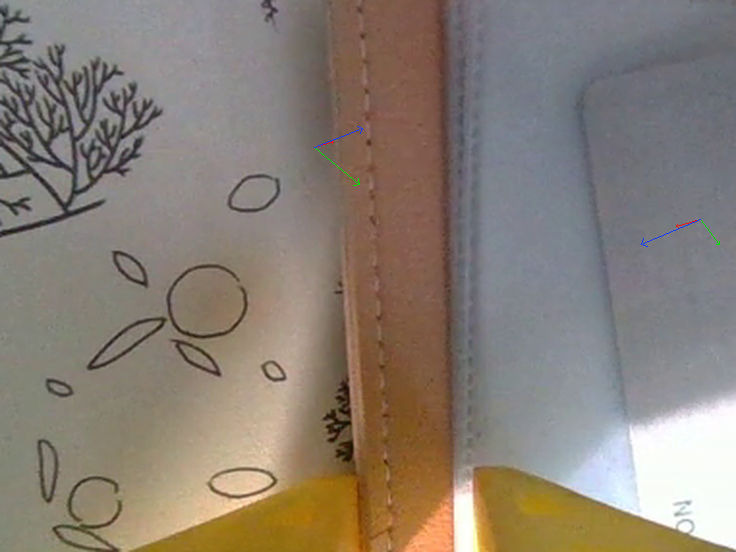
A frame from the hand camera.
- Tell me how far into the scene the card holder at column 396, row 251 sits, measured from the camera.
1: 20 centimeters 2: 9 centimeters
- 2: 9 centimeters
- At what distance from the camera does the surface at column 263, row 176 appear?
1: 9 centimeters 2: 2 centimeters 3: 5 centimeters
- 1: 9 centimeters
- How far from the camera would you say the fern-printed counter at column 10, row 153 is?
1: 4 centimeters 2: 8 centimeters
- 2: 8 centimeters
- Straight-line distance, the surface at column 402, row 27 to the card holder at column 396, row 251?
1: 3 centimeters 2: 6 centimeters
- 1: 3 centimeters
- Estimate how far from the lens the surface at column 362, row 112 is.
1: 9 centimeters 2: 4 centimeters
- 1: 9 centimeters
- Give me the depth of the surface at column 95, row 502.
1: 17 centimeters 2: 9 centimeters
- 2: 9 centimeters
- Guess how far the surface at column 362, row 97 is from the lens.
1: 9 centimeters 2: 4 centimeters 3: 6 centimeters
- 1: 9 centimeters
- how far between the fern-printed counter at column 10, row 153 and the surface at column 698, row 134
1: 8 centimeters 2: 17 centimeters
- 1: 8 centimeters
